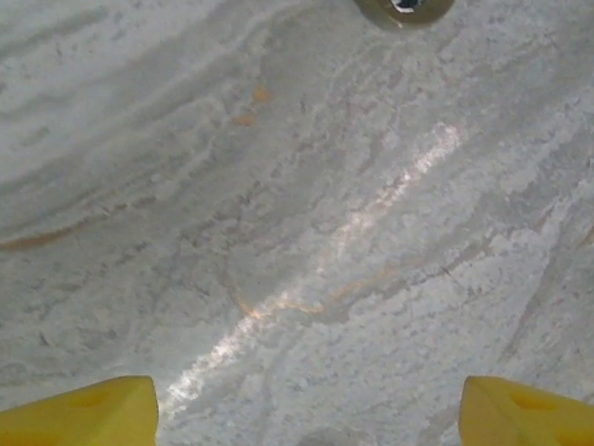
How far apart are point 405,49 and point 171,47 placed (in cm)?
6.1

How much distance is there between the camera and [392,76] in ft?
0.450

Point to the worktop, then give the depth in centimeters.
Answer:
(269, 185), 13.3 centimeters

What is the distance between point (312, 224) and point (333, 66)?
1.65 inches

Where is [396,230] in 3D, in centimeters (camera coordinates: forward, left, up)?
(14.7, -2.9, -0.2)

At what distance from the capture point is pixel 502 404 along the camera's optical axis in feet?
0.251

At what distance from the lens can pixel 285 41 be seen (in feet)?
0.416

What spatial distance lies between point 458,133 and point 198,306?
8.7cm

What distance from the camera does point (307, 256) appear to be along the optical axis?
141mm

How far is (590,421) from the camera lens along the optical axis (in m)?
0.071

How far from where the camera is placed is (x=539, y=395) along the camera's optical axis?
0.263 ft

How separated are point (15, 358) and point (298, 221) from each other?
77 millimetres

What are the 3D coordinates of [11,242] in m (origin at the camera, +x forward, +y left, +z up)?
(0.118, 0.066, -0.004)

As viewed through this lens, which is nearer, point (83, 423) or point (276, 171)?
point (83, 423)

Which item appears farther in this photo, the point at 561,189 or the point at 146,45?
the point at 561,189

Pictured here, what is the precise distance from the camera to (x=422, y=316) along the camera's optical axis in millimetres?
157

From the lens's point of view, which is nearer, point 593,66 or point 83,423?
point 83,423

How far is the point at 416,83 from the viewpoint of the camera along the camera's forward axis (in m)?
0.140
